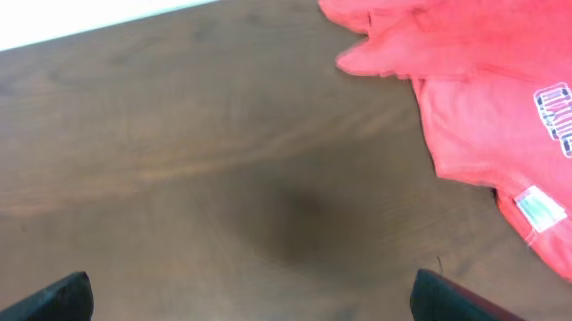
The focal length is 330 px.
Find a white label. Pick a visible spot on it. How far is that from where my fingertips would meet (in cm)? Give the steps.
Where the fingertips would meet: at (248, 297), depth ≈ 9.5 cm
White label: at (541, 208), depth ≈ 30.7 cm
Ahead = object depth - fingertip depth = 30.7 - 9.5 = 21.2 cm
Right of the fingertips ≈ 28.0 cm
Down from the fingertips ≈ -0.6 cm
Total distance = sqrt(ahead^2 + right^2 + down^2) = sqrt(21.2^2 + 28.0^2 + (-0.6)^2) = 35.1 cm
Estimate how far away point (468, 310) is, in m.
0.072
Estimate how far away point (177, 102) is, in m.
0.451
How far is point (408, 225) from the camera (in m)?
0.334
